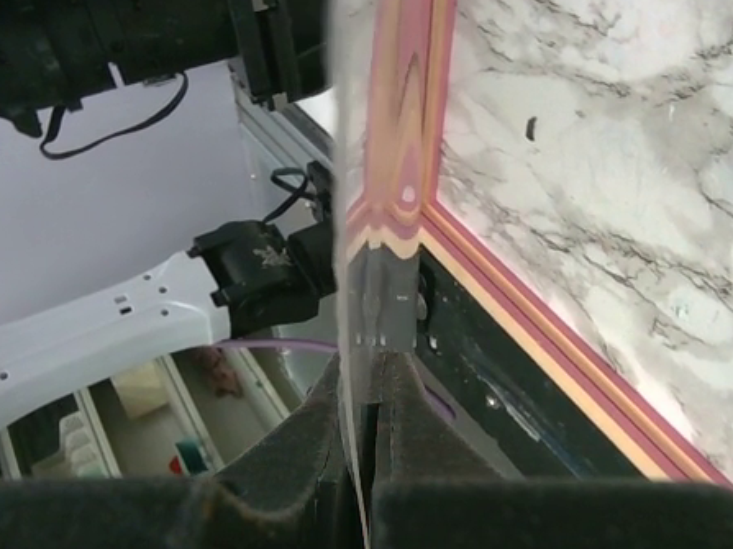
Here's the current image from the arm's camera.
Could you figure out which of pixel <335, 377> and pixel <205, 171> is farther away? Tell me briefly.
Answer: Pixel <205, 171> lies farther out.
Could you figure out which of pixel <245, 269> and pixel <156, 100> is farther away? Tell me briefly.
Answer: Pixel <156, 100> lies farther out.
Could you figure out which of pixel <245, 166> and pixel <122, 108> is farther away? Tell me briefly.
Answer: Pixel <245, 166> lies farther out.
